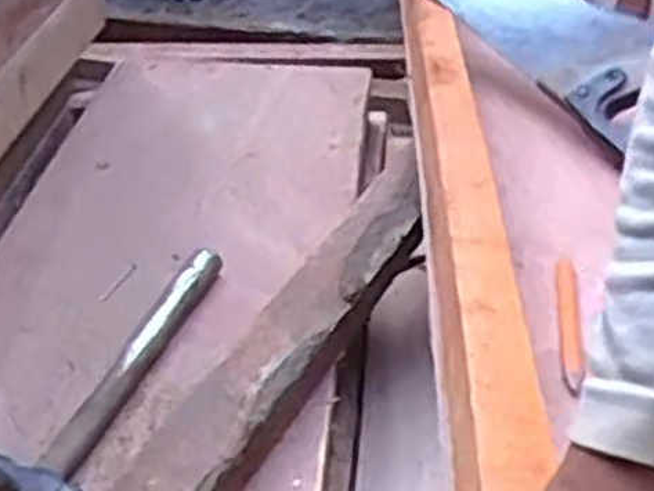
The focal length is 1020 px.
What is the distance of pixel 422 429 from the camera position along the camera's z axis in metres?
0.789

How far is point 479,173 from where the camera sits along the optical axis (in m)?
0.725

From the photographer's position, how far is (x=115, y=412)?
69.3 cm

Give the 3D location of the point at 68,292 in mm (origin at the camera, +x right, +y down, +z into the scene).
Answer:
(-211, 38, 821)

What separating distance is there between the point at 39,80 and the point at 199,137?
0.573 feet

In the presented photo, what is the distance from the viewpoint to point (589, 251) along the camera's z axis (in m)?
0.760

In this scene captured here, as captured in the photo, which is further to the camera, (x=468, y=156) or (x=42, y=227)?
(x=42, y=227)

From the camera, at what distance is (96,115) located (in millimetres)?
1082

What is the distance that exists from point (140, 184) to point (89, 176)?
6.1 cm

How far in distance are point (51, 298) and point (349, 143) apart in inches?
14.88

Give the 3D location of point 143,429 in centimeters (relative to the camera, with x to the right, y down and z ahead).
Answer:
(-12.7, 12.7, 69.6)

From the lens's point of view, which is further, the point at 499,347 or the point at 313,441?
the point at 313,441

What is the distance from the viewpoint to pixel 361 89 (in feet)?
3.837

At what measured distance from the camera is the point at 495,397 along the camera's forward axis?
508 millimetres

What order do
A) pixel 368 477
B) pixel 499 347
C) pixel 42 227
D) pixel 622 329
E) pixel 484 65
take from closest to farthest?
pixel 622 329
pixel 499 347
pixel 368 477
pixel 42 227
pixel 484 65

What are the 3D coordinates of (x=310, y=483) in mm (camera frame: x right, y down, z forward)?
(-11, 155, 667)

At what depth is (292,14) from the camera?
195.2 cm

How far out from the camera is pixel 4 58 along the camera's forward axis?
92.3 centimetres

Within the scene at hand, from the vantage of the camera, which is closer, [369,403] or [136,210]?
[369,403]

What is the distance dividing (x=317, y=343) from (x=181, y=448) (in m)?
0.137

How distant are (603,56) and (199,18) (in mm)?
1133

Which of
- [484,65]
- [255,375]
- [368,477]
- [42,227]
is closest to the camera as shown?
[255,375]

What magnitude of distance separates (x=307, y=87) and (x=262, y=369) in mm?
518
